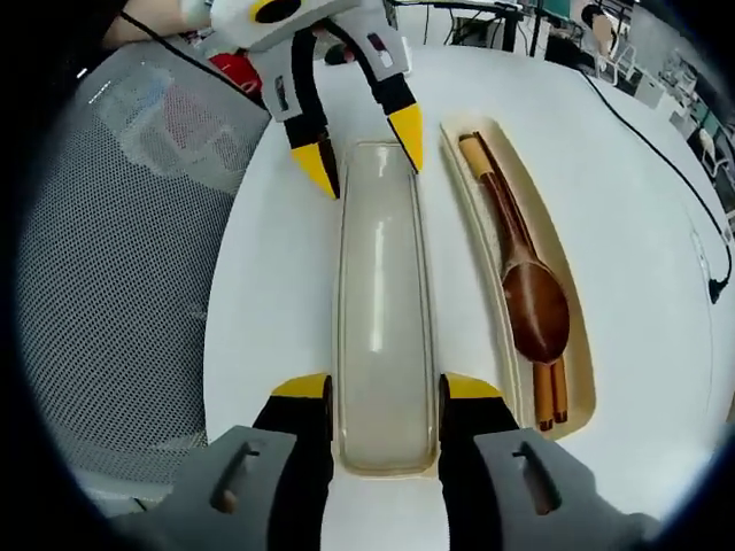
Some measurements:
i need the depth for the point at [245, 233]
About 0.183 meters.
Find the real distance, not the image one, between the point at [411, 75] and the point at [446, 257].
Straight line: 0.283 meters.
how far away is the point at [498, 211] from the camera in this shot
Close to 0.143 meters.
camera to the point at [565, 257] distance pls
Looks like 0.111 meters.
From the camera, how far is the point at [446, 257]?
0.148 meters.
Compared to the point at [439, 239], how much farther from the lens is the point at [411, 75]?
Roughly 0.102 meters.
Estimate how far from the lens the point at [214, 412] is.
The point at [214, 412] sits about 0.128 meters away.
